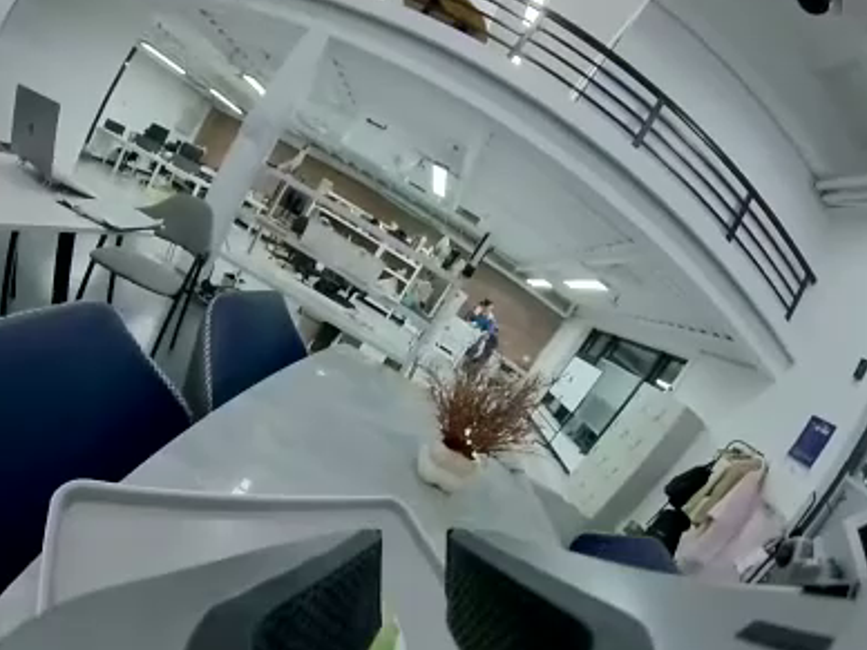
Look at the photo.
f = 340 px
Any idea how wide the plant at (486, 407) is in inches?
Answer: 6.2
